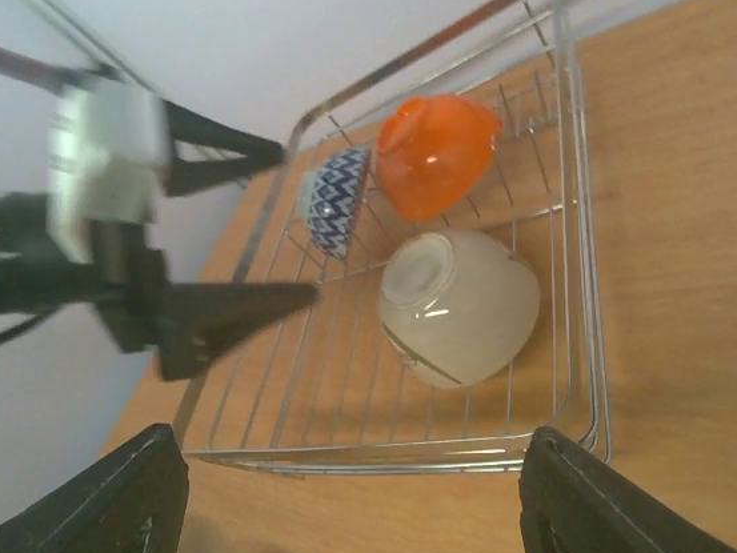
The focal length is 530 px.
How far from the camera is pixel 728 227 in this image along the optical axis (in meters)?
0.331

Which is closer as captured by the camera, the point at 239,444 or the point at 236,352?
the point at 239,444

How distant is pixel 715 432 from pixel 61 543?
1.015ft

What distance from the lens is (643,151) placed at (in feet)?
1.329

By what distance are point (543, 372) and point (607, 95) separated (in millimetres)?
267

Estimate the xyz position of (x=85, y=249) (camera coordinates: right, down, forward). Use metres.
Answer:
(-0.122, -0.012, 0.222)

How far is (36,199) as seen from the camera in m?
0.238

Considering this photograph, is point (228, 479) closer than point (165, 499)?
No

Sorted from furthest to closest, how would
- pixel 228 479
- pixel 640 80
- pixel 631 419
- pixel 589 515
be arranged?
pixel 228 479 → pixel 640 80 → pixel 631 419 → pixel 589 515

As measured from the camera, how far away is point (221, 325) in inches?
9.87

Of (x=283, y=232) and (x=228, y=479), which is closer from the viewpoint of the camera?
(x=228, y=479)

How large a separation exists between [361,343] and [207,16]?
0.487 metres

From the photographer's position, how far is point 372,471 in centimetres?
38.6

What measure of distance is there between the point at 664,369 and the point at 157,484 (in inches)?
12.05

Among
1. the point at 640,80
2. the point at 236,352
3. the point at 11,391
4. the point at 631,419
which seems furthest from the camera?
the point at 11,391

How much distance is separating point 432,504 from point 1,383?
2.037ft

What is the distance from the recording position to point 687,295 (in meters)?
0.324

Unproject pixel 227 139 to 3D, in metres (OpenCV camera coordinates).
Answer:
(-0.077, -0.075, 0.281)

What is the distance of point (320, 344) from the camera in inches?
20.71

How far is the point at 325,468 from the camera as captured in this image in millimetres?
413

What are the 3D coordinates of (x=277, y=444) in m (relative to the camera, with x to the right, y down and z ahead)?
(-0.084, 0.155, 0.485)

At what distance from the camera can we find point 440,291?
332 millimetres

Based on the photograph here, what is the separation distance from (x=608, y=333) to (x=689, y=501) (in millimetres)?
107
